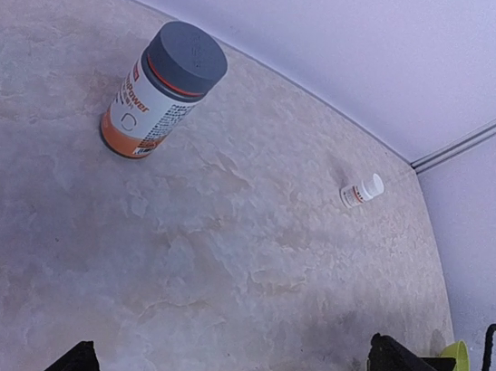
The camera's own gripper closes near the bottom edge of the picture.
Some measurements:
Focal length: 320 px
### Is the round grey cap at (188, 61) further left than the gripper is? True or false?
true

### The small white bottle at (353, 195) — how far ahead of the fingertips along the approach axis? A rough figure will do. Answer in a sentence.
Along where the gripper points, the separation between its tips and the small white bottle at (353, 195) is 33 centimeters.

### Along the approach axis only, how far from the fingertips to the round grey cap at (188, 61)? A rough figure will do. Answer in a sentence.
Measured along the approach axis, the fingertips are short of the round grey cap at (188, 61) by 13 centimeters.

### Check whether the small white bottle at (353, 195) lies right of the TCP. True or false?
true

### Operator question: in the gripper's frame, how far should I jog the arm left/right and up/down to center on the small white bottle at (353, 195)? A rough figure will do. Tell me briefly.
Move the gripper 17 centimeters right and 9 centimeters down.

